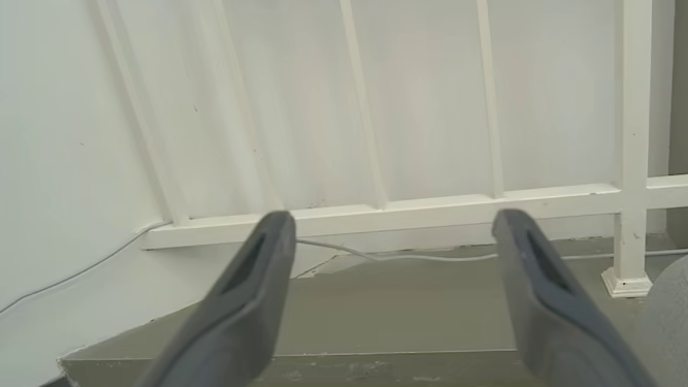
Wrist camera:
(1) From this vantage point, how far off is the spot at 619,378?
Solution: About 6.6 cm from the camera.
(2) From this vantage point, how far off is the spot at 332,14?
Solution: About 97.6 cm from the camera.
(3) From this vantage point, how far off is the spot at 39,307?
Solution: About 90.7 cm from the camera.
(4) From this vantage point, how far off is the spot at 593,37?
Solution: About 90.0 cm from the camera.
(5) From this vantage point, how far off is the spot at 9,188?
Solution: About 84.3 cm from the camera.
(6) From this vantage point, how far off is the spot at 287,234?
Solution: About 10.4 cm from the camera.
